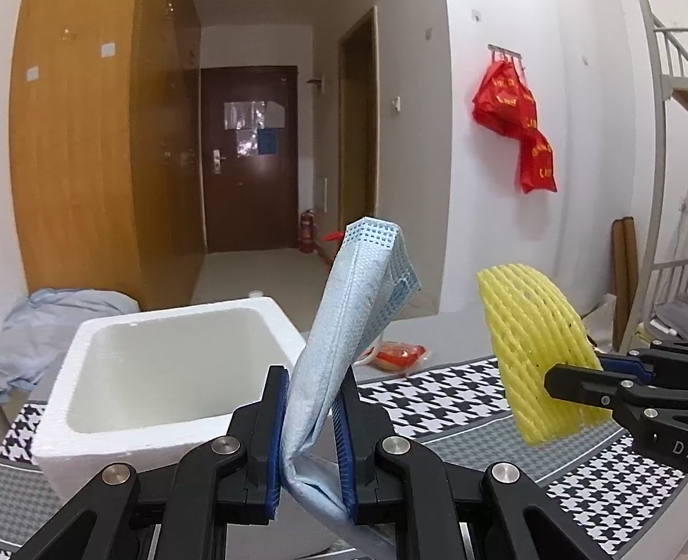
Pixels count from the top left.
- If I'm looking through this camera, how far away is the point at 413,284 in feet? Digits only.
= 0.5
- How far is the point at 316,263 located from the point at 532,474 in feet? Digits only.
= 10.9
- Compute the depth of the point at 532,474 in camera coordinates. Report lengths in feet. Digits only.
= 1.0
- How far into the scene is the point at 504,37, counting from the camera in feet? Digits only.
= 4.2
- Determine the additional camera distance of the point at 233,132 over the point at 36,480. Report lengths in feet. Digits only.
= 10.6
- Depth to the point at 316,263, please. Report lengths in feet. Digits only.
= 11.7
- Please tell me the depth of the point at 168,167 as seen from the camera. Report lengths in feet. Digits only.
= 6.2
